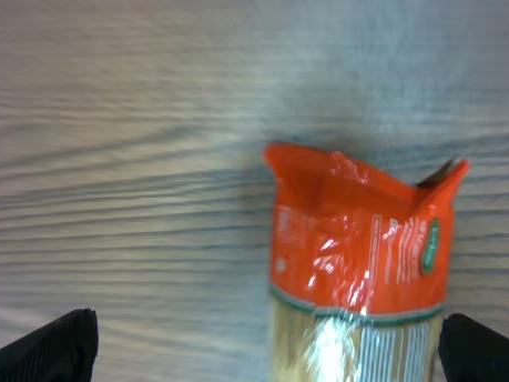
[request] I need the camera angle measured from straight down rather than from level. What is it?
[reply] Roughly 16 degrees.
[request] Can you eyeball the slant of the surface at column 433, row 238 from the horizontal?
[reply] Roughly 37 degrees.
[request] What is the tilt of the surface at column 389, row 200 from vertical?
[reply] Roughly 40 degrees.
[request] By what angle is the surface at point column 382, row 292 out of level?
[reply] Roughly 11 degrees.
